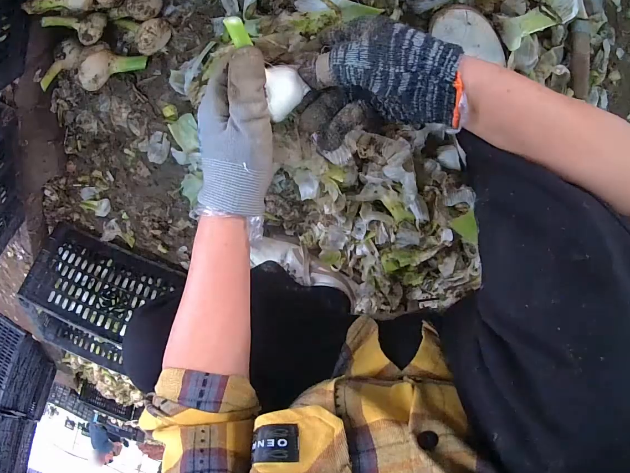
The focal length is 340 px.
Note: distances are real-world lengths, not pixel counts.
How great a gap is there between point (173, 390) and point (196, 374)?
26mm

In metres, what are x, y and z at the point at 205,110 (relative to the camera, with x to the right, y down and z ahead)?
(-0.080, -0.091, 0.227)

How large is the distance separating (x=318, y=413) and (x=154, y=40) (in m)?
0.440

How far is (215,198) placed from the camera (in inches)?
9.46

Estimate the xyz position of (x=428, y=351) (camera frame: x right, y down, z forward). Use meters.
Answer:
(0.112, 0.114, 0.311)

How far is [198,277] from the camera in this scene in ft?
0.827

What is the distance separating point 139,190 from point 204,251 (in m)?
0.447

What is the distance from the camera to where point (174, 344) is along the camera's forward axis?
26.2 centimetres

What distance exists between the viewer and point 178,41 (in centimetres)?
38.4

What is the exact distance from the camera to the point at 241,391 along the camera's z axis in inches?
10.28

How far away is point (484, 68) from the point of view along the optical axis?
0.176 meters

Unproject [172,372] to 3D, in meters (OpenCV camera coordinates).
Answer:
(-0.119, 0.114, 0.252)

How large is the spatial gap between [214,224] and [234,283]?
50mm

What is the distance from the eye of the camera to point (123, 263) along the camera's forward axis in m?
0.705

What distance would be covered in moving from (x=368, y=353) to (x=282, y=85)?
289 mm

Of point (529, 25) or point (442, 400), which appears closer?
point (442, 400)

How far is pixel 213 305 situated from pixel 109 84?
0.431 metres

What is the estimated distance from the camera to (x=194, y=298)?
25.4cm

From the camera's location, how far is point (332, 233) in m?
0.536
